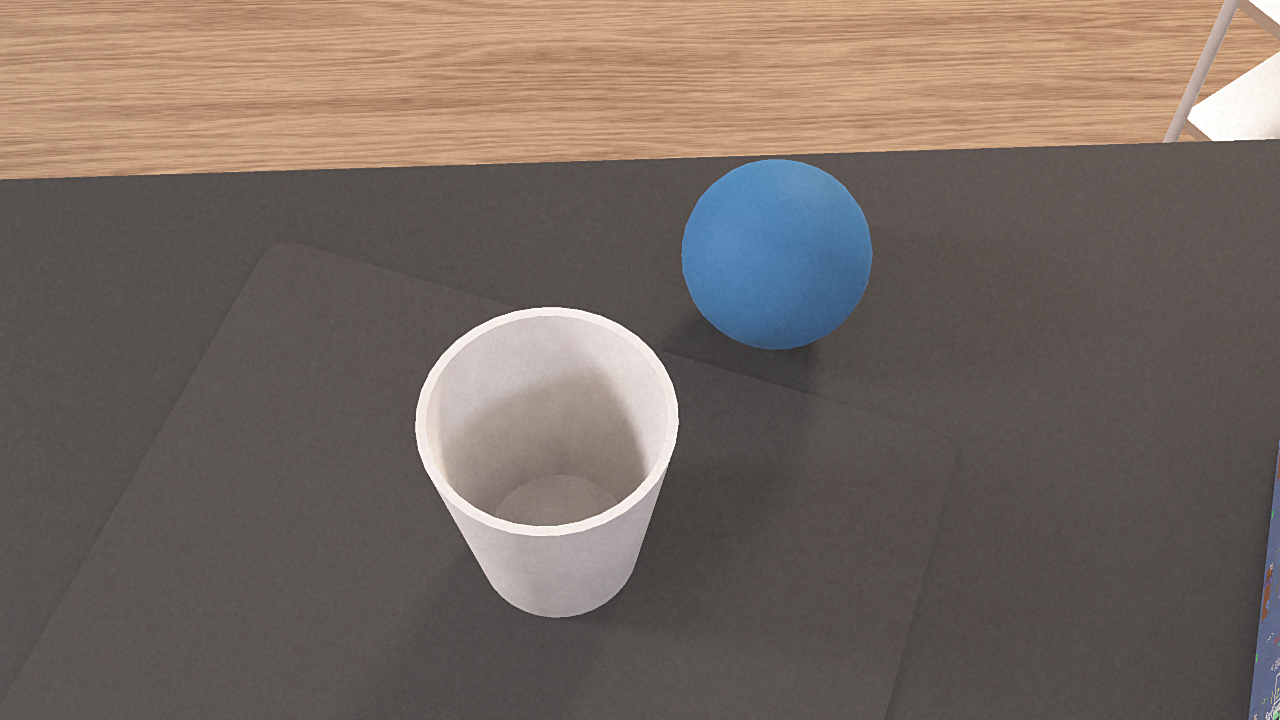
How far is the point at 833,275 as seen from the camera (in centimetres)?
53.3

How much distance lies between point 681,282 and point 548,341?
0.115m

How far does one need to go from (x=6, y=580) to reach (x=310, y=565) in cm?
10.1

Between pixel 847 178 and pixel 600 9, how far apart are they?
1.217 metres

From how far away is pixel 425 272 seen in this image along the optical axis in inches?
23.49

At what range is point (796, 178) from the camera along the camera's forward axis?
1.765 feet

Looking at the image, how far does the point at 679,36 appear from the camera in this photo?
176.6cm

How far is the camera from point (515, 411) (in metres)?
0.513

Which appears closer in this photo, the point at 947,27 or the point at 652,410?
the point at 652,410

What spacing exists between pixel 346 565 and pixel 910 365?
0.211 meters

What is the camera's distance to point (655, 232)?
1.991ft

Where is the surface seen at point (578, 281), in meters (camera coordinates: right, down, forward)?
(-0.023, -0.029, 0.595)

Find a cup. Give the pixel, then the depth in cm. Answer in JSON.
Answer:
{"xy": [549, 452], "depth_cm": 53.5}

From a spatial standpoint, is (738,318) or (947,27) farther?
(947,27)

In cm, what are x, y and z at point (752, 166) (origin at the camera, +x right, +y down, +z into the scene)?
(3.9, -6.7, 54.8)

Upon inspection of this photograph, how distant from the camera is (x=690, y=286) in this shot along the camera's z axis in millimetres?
554

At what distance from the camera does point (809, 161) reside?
2.050 ft

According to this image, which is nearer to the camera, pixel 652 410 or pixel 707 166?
pixel 652 410
